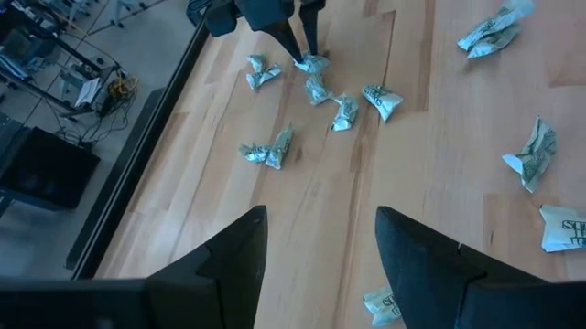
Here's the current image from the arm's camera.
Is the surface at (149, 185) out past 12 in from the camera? Yes
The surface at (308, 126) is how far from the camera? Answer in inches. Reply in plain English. The camera is 13.2 in from the surface at (308, 126).
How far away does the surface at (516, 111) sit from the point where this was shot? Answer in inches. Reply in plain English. Depth: 9.3 in.
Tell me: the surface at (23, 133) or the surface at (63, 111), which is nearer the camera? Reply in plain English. Closer: the surface at (23, 133)
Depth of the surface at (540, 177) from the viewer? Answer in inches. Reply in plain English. About 8.1 in.
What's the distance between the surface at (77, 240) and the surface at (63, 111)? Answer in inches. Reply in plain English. My estimate is 61.9 in.
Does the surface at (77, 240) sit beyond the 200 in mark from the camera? No
